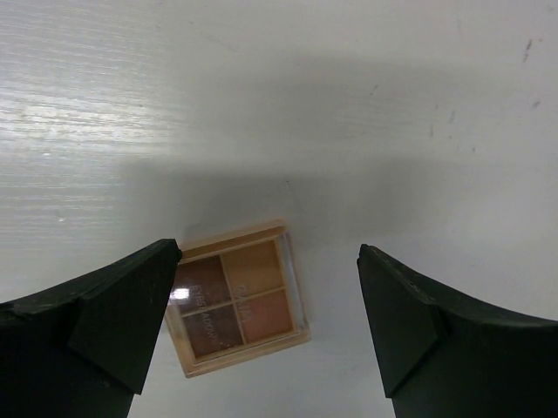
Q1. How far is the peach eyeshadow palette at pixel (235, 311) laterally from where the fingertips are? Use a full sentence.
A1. Taken left-right from the claw, the peach eyeshadow palette at pixel (235, 311) is located 0.016 m left.

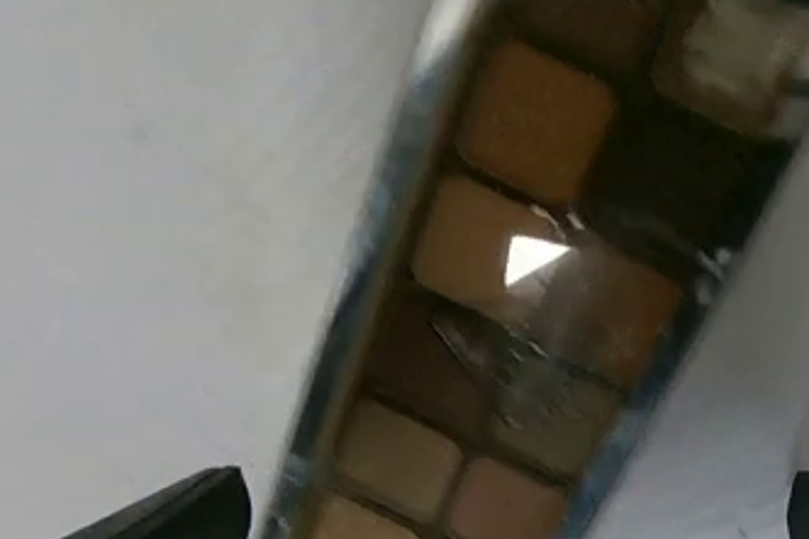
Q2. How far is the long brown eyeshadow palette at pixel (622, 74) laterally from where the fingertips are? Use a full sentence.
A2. Taken left-right from the claw, the long brown eyeshadow palette at pixel (622, 74) is located 0.015 m right.

